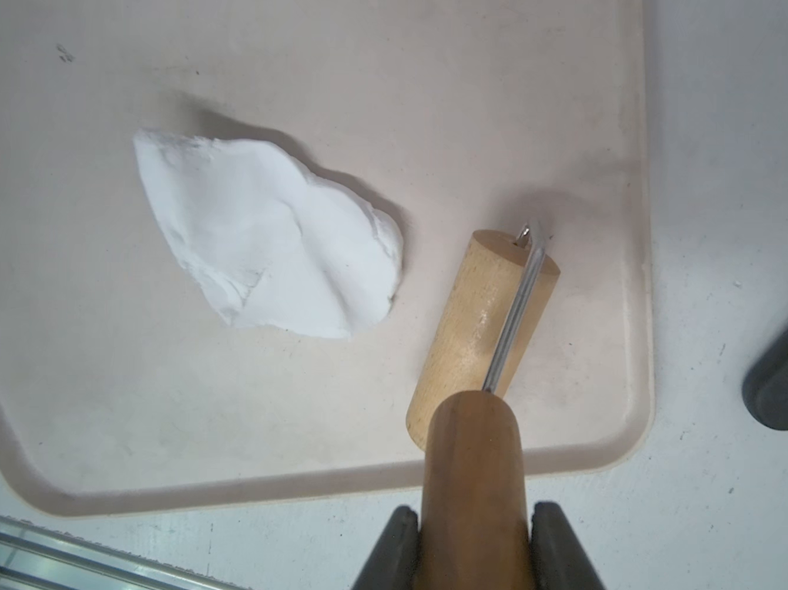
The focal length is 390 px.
> Hey, how wide's the dough? Round it.
The dough is roughly 11cm across.
> Can you tell me whether the wooden roller or the dough is closer to the camera?
Between the wooden roller and the dough, the one closer to the camera is the wooden roller.
> Give me the direct distance from the dough near [269, 242] to the wooden roller near [470, 321]. Round it.
The distance of the dough from the wooden roller is about 10cm.
